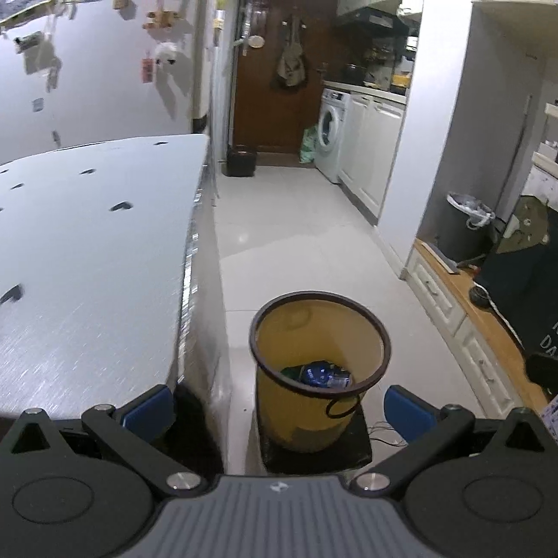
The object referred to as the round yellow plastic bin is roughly 0.324 m long.
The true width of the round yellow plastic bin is 0.220 m.
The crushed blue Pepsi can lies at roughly 0.676 m from the camera.
